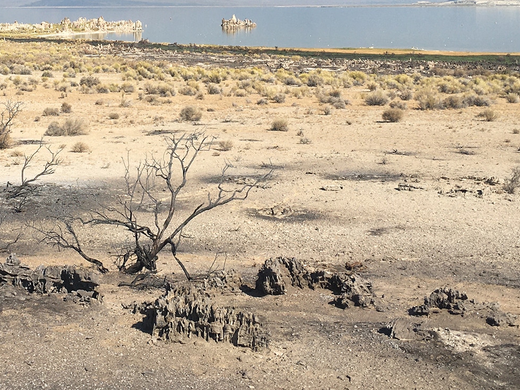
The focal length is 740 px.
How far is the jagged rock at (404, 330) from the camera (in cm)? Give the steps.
Opposite edges: (388, 329), (426, 332)
True size ≈ 34.3 cm
Size in pixels = √((426 − 388)² + (332 − 329)²) = 38 px
Distance from the camera = focal length × true size / size in pixels = 740 × 34.3 / 38 = 667.9 cm
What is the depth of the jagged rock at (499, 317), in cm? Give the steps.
Opposite edges: (486, 318), (516, 318)
True size ≈ 29.0 cm
Size in pixels = 516 − 486 = 30 px
Distance from the camera = focal length × true size / size in pixels = 740 × 29.0 / 30 = 715.3 cm
